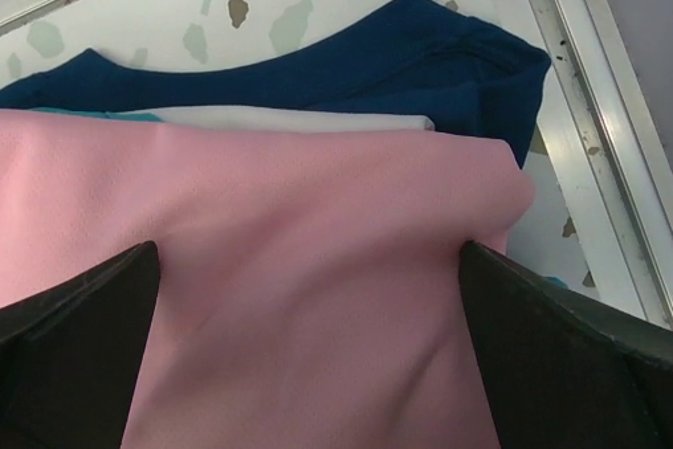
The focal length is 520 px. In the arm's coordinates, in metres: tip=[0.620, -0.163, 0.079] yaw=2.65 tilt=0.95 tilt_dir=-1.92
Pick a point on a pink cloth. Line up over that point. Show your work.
Pink cloth: at (309, 374)
Where the gripper would land: (307, 256)
Error right in the image ≈ 0.003 m
Error up in the image ≈ -0.031 m
Image right, in the arm's axes = (cos(yaw), sin(yaw)) = (cos(2.65), sin(2.65)) = (-0.882, 0.472)
Image up, in the arm's axes = (-sin(yaw), cos(yaw)) = (-0.472, -0.882)
Move = error right · image right + error up · image up = 0.003 · (-0.882, 0.472) + (-0.031) · (-0.472, -0.882) = (0.012, 0.029) m
New position = tip + move = (0.620, -0.163) + (0.012, 0.029) = (0.632, -0.134) m
Length of the move = √(0.012² + 0.029²) = 0.031 m
Lined up already (within 0.02 m)? 0.031 ≥ 0.02, so no
